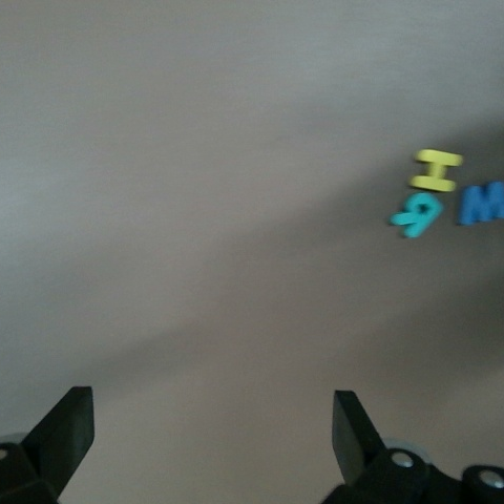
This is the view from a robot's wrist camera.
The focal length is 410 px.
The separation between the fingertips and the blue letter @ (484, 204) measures 11.3 inches.
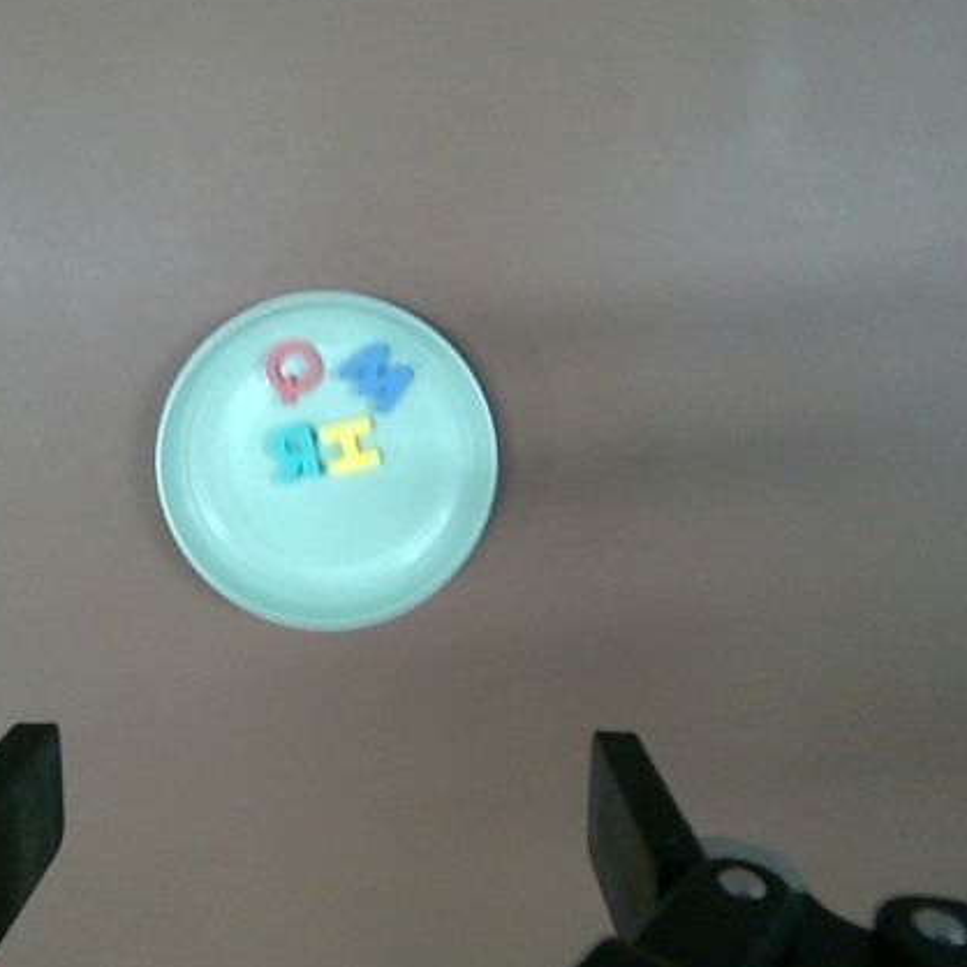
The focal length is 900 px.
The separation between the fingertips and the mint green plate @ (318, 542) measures 15.4 inches.
